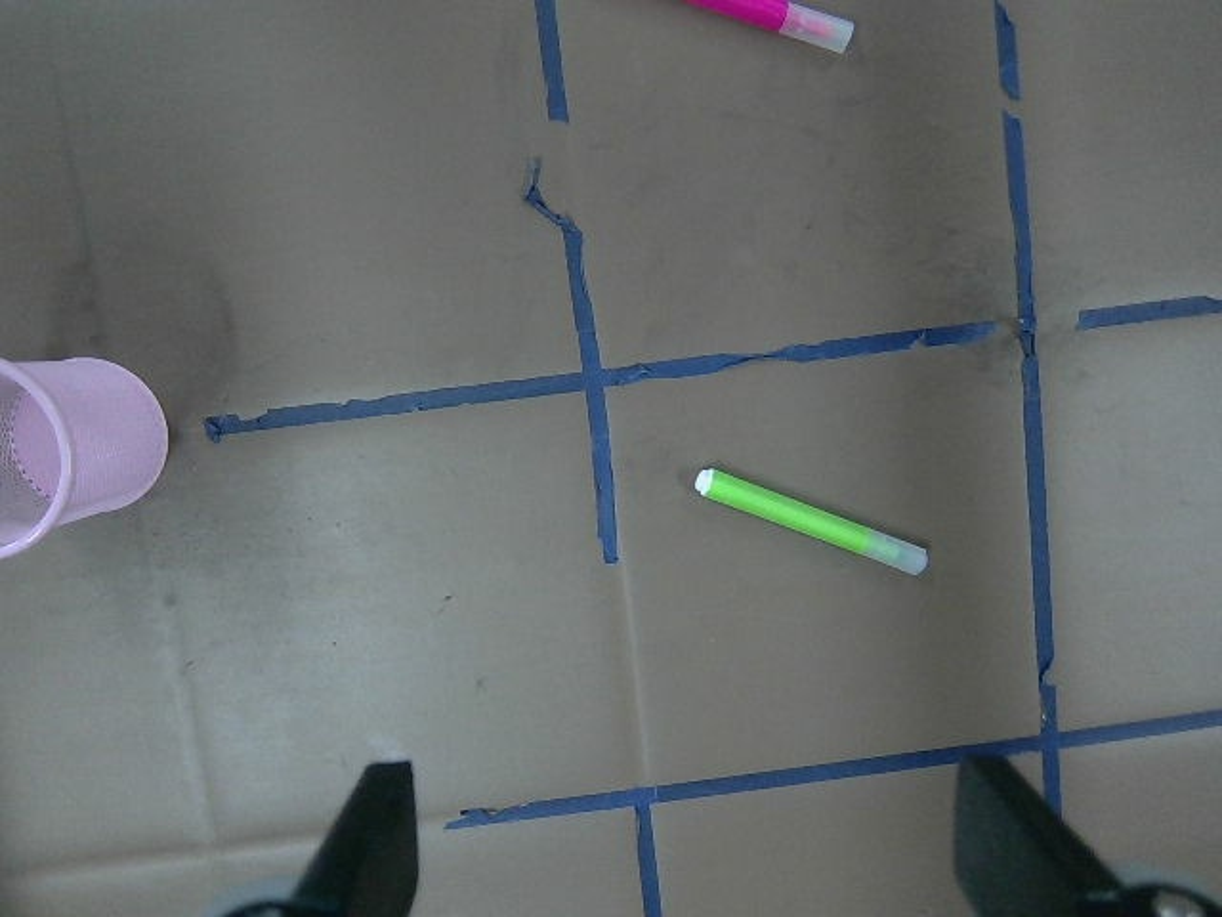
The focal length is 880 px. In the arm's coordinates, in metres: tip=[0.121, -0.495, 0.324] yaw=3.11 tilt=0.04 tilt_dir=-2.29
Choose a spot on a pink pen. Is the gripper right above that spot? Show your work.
Pink pen: pixel (804, 29)
Where the gripper would land: (624, 527)
Gap right in the picture ≈ 0.096 m
Gap up in the picture ≈ 0.256 m
Picture right, in the arm's axes = (cos(yaw), sin(yaw)) = (cos(3.11), sin(3.11)) = (-1.000, 0.032)
Picture up, in the arm's axes = (-sin(yaw), cos(yaw)) = (-0.032, -1.000)
Move = gap right × picture right + gap up × picture up = 0.096 × (-1.000, 0.032) + 0.256 × (-0.032, -1.000) = (-0.104, -0.253) m
Goal = tip + move = (0.121, -0.495) + (-0.104, -0.253) = (0.017, -0.748) m
Distance to move = √((-0.104)² + (-0.253)²) = 0.274 m
Lined up (within 0.02 m)? 0.274 ≥ 0.02, so no
